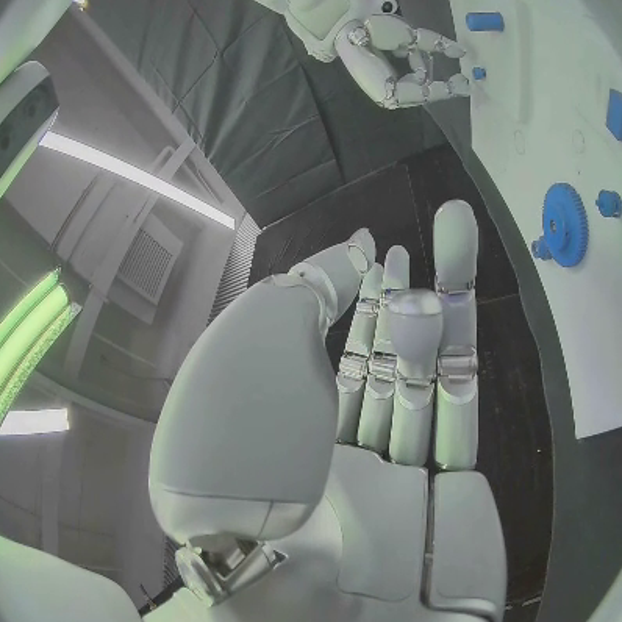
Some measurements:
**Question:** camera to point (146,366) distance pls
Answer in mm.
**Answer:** 1289 millimetres.

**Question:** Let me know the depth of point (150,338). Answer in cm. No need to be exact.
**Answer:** 138 centimetres.

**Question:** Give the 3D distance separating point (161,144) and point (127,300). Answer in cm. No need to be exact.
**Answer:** 139 centimetres.

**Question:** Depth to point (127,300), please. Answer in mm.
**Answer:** 1285 millimetres.

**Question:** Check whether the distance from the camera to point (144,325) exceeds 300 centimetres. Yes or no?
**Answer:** No.

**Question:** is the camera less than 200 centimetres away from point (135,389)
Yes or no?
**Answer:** Yes.

